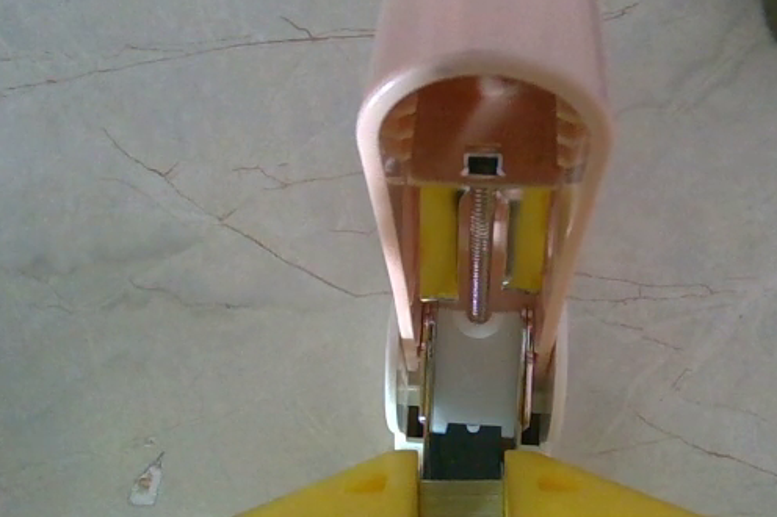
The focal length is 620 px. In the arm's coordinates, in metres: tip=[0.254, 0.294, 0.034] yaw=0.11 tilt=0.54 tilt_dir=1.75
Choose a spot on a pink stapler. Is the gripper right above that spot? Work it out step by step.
Pink stapler: at (486, 47)
Where the gripper would land: (460, 483)
Offset right in the picture ≈ 0.004 m
Offset up in the picture ≈ 0.047 m
Picture right, in the arm's axes = (cos(yaw), sin(yaw)) = (cos(0.11), sin(0.11)) = (0.994, 0.110)
Picture up, in the arm's axes = (-sin(yaw), cos(yaw)) = (-0.110, 0.994)
Move = offset right × picture right + offset up × picture up = 0.004 × (0.994, 0.110) + 0.047 × (-0.110, 0.994) = (-0.001, 0.047) m
New position = tip + move = (0.254, 0.294) + (-0.001, 0.047) = (0.253, 0.341) m
Distance to move = √((-0.001)² + 0.047²) = 0.047 m
Lined up (within 0.02 m)? 0.047 ≥ 0.02, so no
